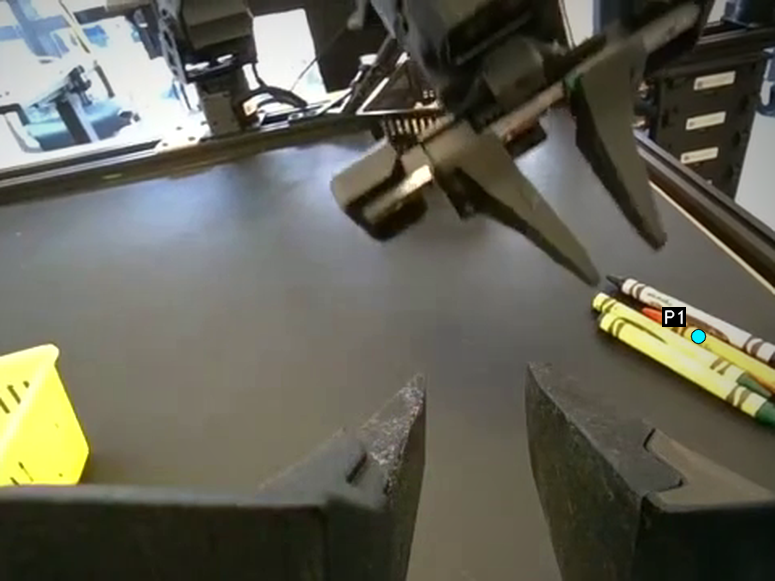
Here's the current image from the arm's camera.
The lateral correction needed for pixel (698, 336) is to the right.
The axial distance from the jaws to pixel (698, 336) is 12 centimeters.
